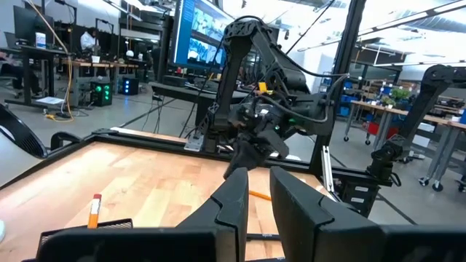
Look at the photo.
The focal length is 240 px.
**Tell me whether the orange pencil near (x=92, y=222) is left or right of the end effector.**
left

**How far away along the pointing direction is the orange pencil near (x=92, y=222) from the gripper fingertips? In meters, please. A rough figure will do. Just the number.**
0.08

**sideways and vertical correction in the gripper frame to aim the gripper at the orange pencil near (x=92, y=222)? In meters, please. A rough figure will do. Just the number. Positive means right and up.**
(-0.15, -0.10)

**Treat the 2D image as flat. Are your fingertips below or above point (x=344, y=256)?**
above

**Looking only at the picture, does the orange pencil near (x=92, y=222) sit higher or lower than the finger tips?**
lower

